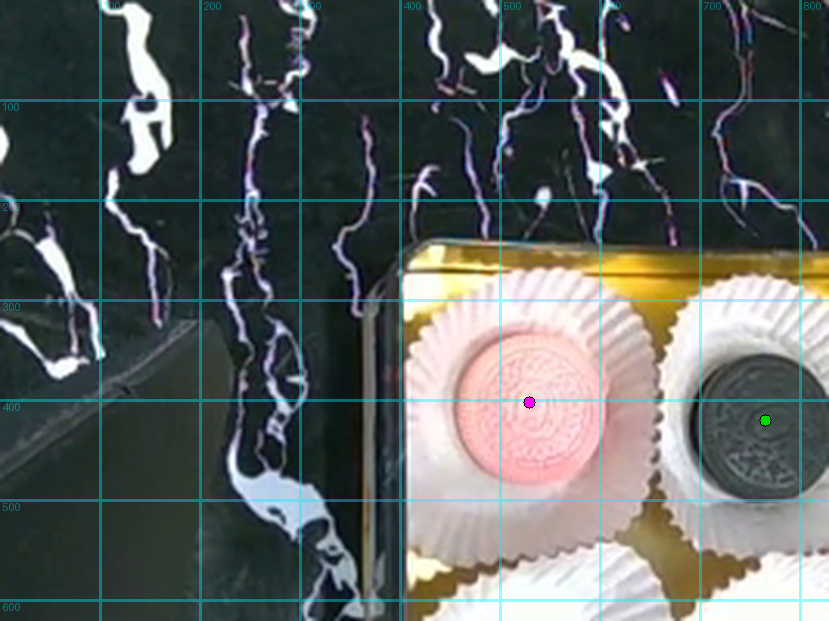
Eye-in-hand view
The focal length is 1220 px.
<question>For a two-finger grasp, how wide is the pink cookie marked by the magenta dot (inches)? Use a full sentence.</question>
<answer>The true width of the pink cookie marked by the magenta dot is 1.7 in.</answer>
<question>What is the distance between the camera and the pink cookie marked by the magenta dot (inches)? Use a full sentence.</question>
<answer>From the lens, the pink cookie marked by the magenta dot is about 13.9 in away.</answer>
